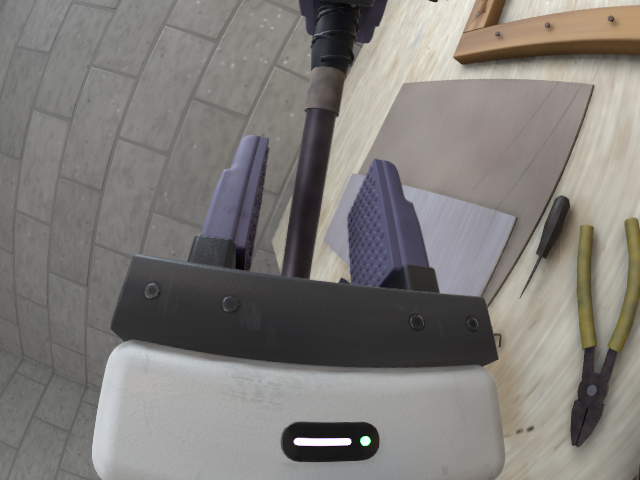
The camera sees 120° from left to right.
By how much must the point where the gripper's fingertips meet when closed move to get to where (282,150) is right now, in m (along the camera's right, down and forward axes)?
(-0.136, -0.307, 0.967)

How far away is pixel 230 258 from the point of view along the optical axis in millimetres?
75

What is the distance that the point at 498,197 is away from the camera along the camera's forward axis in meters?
0.29

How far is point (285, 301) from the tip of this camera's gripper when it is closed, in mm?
75

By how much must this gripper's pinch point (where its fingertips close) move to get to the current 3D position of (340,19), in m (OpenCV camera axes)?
(0.013, -0.084, -0.005)

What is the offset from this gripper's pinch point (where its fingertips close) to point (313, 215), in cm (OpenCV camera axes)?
(0.0, 1.4, 1.4)

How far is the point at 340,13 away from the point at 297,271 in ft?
0.43

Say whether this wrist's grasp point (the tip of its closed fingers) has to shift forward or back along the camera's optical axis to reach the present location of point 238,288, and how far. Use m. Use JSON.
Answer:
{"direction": "back", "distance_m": 0.065}

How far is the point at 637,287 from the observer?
0.13m

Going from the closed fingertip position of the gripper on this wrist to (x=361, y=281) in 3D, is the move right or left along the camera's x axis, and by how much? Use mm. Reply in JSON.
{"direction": "right", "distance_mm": 19}

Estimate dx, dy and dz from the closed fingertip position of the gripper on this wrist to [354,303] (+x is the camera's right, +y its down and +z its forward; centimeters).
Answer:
(1.1, 4.0, -6.0)

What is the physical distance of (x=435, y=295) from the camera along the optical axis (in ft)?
0.25

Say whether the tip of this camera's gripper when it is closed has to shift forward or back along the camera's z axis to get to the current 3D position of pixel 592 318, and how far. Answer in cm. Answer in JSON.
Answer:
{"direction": "forward", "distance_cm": 3.1}

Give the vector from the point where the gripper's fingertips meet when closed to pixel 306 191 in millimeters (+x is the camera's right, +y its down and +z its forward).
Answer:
(-3, 3, 11)

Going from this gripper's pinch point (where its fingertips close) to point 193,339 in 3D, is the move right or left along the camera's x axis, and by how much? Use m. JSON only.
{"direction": "left", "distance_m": 0.022}

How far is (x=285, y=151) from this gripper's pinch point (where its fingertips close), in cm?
102.6

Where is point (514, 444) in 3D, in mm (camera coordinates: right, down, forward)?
(164, 173, 180)

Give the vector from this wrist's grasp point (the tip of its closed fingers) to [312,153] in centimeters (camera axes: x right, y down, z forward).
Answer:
(0.0, -1.5, 0.8)
